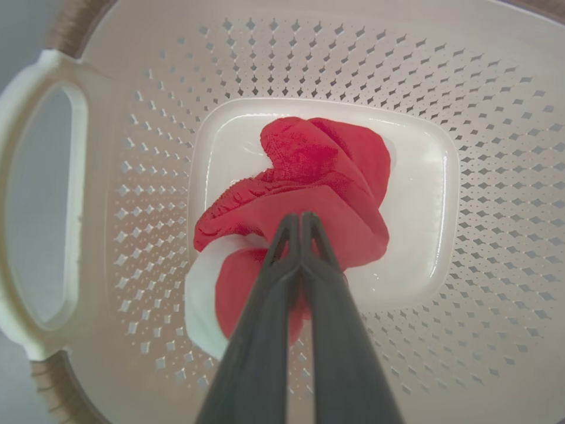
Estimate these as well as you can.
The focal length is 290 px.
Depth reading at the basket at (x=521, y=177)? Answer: 8.6 inches
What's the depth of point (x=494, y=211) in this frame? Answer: 9.6 inches
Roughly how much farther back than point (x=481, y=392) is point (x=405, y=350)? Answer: 1.9 inches
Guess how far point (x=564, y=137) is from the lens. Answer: 7.1 inches
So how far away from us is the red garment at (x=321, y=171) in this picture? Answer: 9.1 inches
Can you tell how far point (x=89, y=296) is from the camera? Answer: 6.7 inches
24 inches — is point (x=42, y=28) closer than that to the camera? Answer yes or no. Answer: Yes
